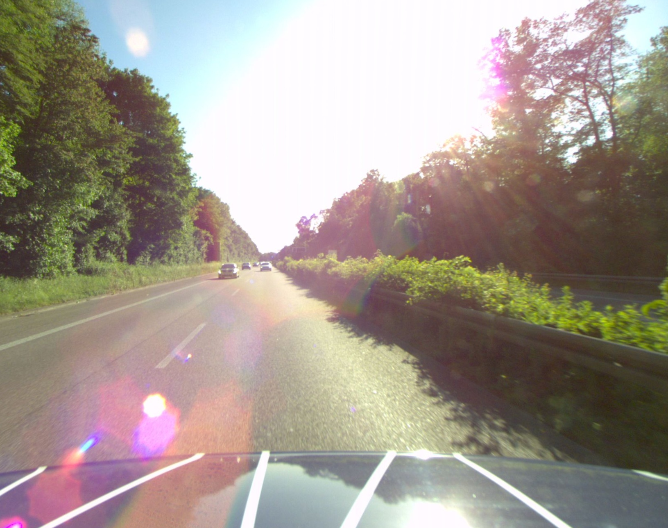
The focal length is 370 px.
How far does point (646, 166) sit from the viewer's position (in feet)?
105

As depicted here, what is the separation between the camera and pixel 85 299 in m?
15.2

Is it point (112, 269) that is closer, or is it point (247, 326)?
point (247, 326)

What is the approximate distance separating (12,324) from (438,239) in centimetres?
4002

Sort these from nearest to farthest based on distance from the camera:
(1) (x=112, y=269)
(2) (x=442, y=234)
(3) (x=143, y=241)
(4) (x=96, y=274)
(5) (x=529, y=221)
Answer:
(4) (x=96, y=274), (1) (x=112, y=269), (5) (x=529, y=221), (3) (x=143, y=241), (2) (x=442, y=234)

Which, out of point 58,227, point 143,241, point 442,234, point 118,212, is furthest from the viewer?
point 442,234

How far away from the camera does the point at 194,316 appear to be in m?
11.0

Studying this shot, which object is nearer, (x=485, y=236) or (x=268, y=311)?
(x=268, y=311)

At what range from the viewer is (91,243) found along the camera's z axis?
2299 cm

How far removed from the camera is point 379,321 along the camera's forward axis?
951 cm

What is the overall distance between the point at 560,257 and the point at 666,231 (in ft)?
19.9

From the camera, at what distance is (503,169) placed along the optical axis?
140ft

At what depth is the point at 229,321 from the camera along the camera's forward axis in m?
10.2

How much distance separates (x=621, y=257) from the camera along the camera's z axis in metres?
23.3

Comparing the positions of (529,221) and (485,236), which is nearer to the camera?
(529,221)

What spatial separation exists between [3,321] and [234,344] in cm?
855

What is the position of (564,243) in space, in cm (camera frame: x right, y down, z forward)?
(1459, -134, 2778)

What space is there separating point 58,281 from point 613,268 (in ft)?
99.9

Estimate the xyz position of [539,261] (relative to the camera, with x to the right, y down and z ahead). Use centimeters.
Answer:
(1374, -13, 2907)

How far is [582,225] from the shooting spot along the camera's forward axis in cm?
2641

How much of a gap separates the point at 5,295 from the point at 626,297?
25189 mm

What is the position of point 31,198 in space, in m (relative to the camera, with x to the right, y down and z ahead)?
(-14.03, -3.03, 15.00)

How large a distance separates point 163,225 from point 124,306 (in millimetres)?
24310
